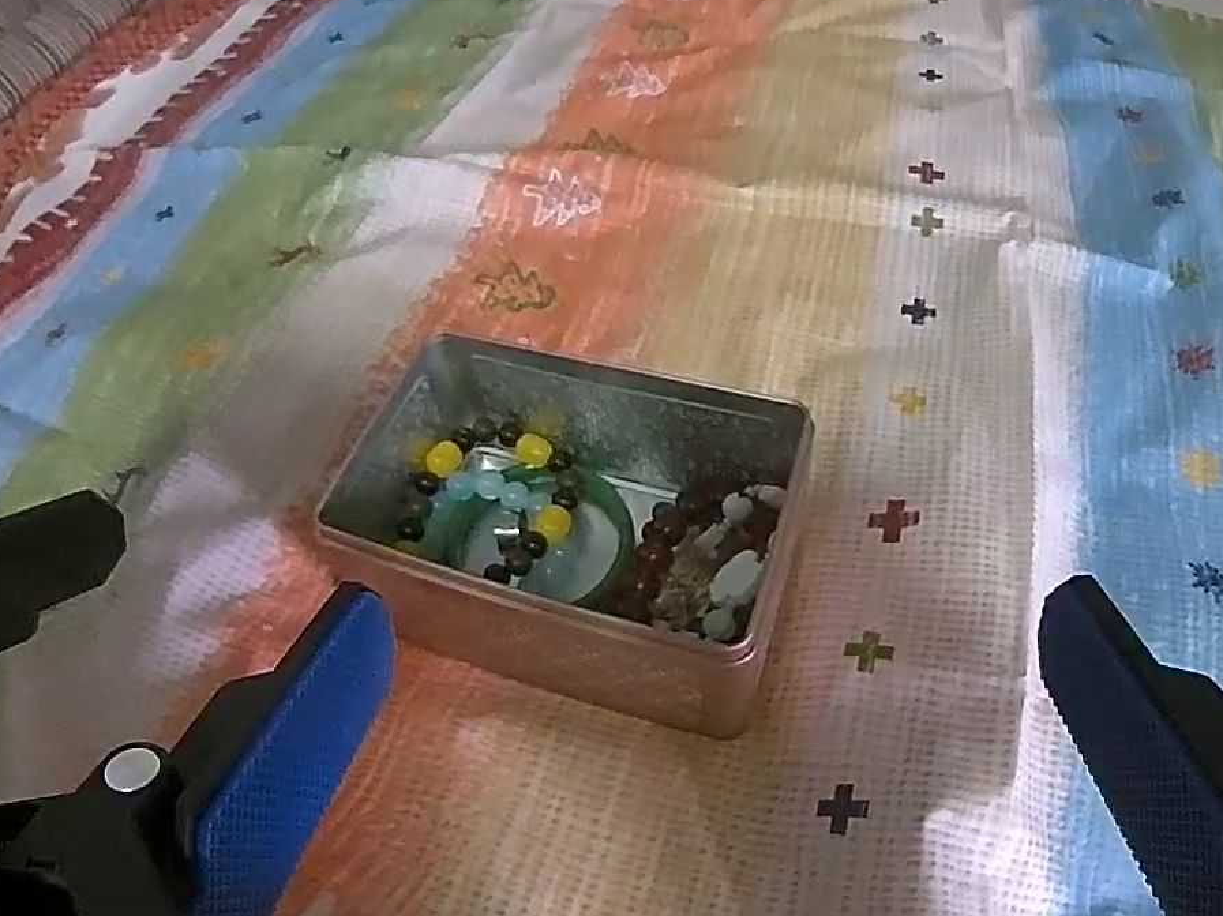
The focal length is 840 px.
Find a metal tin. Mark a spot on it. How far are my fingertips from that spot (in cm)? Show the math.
Where the fingertips would meet: at (736, 600), depth: about 12.9 cm
Metal tin: at (622, 421), depth: about 29.6 cm
Forward = object depth - fingertip depth = 29.6 - 12.9 = 16.7 cm
Right of the fingertips: about -3.9 cm
Down from the fingertips: about -1.8 cm
Straight-line distance = sqrt(forward^2 + right^2 + down^2) = sqrt(16.7^2 + (-3.9)^2 + (-1.8)^2) = 17.2 cm
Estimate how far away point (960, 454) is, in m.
0.321
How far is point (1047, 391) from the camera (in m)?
0.348
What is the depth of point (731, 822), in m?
0.230
